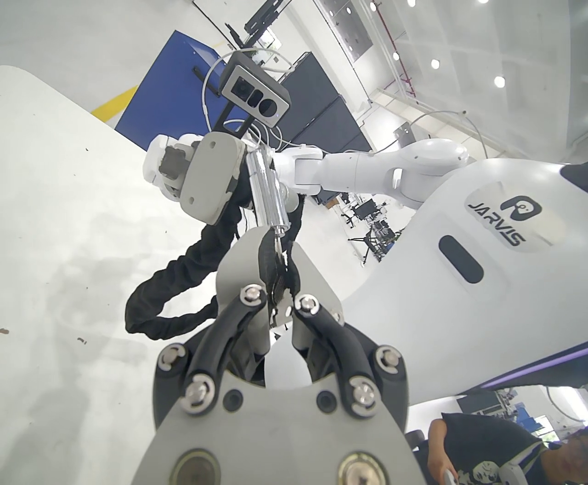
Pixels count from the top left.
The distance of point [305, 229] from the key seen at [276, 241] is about 3.291 metres.
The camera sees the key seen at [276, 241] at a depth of 0.119 metres.
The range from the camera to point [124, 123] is 0.960 metres.
